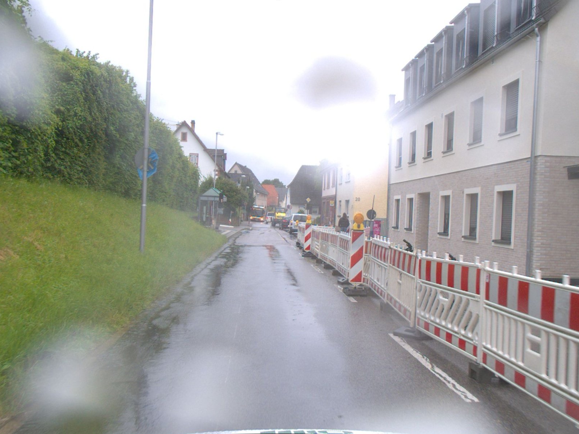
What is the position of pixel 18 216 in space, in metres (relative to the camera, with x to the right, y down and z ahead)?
(-4.72, -0.01, 10.05)

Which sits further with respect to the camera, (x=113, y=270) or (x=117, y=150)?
(x=117, y=150)

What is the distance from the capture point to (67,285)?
810cm

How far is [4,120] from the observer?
40.6 ft

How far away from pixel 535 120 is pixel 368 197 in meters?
32.6

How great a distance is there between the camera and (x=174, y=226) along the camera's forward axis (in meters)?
25.2

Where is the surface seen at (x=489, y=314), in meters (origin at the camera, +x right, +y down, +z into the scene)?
(1.94, 0.90, 5.72)

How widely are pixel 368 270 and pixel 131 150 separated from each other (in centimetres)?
1491

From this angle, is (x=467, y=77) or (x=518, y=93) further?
(x=467, y=77)

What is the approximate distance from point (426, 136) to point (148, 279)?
16.6m

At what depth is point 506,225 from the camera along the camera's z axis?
1615cm

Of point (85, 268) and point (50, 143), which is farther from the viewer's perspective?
point (50, 143)

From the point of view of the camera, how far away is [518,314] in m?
5.14

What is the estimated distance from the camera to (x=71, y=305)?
665 centimetres

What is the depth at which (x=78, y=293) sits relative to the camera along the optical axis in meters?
7.58

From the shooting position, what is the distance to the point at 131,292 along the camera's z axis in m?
9.29

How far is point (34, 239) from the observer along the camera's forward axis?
9854 millimetres

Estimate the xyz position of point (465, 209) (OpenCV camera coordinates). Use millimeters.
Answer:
(5796, -246, 19368)

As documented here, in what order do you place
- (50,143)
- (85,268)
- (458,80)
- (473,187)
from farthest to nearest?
(458,80), (473,187), (50,143), (85,268)

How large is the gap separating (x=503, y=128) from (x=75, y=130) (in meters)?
12.6

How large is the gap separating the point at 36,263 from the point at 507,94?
1354 centimetres

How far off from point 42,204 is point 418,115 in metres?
18.0

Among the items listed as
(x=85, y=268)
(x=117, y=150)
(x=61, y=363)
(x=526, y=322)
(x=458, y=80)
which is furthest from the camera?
(x=117, y=150)
